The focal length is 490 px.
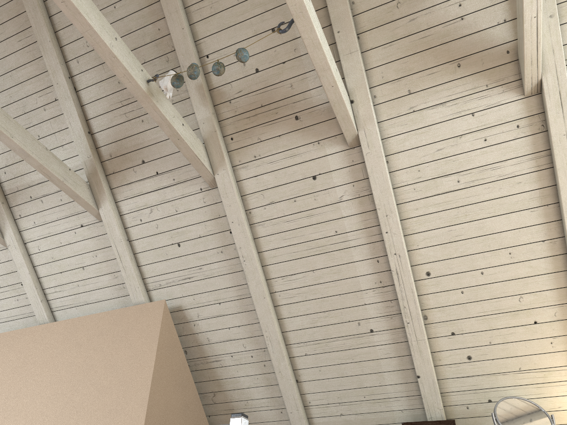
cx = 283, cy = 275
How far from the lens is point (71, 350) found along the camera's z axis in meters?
2.28

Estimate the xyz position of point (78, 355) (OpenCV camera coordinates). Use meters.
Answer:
(-0.94, 0.37, 2.25)

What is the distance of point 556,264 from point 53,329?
2.23 m

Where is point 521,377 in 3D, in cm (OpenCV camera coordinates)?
(92, 39, 188)

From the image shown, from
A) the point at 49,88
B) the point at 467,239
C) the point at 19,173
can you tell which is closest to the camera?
the point at 467,239

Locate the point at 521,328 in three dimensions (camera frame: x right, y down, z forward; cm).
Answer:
(89, 20, 183)

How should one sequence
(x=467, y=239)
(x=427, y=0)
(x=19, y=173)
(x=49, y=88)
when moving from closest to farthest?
(x=427, y=0)
(x=467, y=239)
(x=49, y=88)
(x=19, y=173)

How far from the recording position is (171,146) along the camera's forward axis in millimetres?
2036

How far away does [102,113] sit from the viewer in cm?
209

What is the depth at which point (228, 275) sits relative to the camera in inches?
84.0

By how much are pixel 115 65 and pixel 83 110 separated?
2.17 ft

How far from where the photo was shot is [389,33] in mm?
1672

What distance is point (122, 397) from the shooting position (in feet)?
6.63

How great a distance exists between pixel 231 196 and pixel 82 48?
0.89 metres

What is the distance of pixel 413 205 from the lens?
181 centimetres

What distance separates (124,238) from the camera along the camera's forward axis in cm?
221

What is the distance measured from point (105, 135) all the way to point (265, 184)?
0.76 metres

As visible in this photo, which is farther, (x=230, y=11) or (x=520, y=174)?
(x=230, y=11)

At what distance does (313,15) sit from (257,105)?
0.50 meters

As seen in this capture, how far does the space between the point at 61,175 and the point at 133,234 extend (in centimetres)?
39

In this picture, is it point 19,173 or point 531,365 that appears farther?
point 19,173

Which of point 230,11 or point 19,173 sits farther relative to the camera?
point 19,173

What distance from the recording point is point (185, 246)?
2.16 meters
